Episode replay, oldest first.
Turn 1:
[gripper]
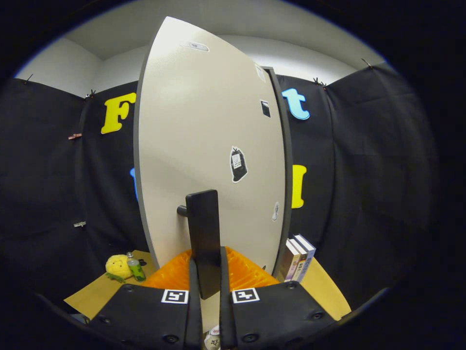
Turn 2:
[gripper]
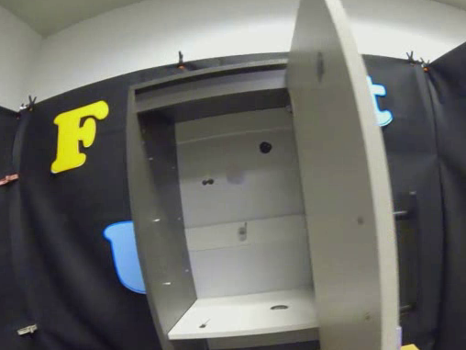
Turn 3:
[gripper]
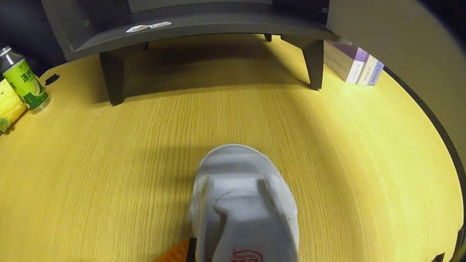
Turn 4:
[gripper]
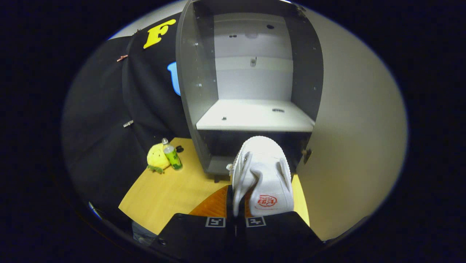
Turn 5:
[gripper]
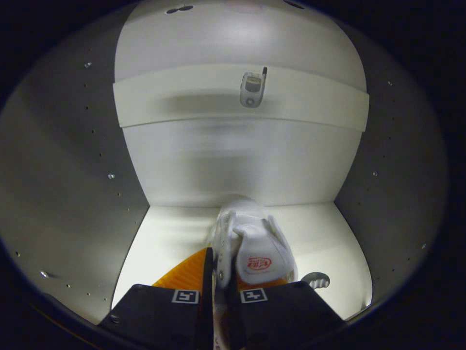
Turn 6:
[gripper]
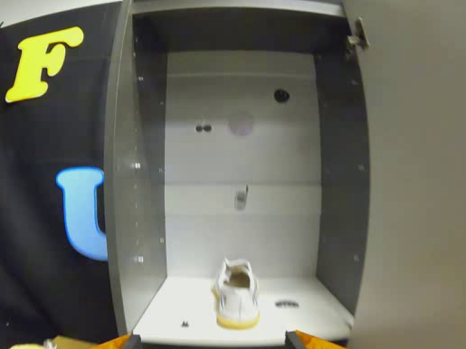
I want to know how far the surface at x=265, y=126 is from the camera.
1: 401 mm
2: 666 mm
2
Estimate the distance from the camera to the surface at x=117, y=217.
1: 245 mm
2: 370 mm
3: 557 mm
2
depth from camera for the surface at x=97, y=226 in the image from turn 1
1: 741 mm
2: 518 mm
1
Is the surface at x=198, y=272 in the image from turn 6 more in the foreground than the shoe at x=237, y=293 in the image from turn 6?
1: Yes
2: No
2
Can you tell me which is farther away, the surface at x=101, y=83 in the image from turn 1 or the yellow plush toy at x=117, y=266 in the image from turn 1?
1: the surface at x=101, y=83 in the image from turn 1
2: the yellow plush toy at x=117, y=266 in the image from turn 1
1
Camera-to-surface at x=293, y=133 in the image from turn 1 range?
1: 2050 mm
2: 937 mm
2
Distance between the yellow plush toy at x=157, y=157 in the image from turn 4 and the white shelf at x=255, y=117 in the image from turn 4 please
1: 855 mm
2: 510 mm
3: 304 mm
2
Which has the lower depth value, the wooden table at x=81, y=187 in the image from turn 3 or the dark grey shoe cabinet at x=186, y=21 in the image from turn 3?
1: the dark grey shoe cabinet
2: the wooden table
2
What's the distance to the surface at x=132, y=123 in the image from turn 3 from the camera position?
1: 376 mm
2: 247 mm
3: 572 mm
2
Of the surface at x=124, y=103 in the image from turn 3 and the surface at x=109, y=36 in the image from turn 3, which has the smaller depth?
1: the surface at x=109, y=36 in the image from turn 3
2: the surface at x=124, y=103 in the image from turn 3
1
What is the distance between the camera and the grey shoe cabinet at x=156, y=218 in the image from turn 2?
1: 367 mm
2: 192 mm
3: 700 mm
3
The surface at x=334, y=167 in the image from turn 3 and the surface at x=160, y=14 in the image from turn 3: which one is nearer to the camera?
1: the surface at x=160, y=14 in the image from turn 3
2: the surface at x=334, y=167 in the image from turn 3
2
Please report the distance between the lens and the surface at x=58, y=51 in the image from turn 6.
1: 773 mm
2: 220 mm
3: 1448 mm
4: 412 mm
1
